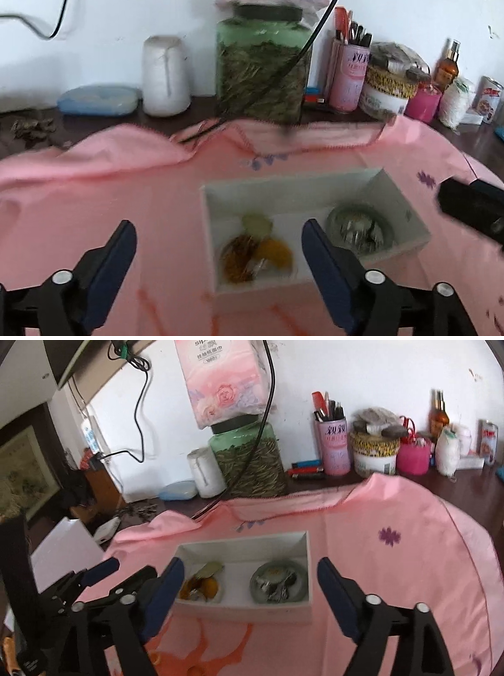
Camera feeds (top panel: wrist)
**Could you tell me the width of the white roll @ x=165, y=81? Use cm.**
7.1 centimetres or so.

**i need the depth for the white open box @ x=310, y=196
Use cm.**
Looks like 24.0 centimetres.

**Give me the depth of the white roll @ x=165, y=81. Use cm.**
The white roll @ x=165, y=81 sits about 36.6 centimetres away.

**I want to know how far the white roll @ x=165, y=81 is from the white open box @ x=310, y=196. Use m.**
Looks like 0.252 metres.

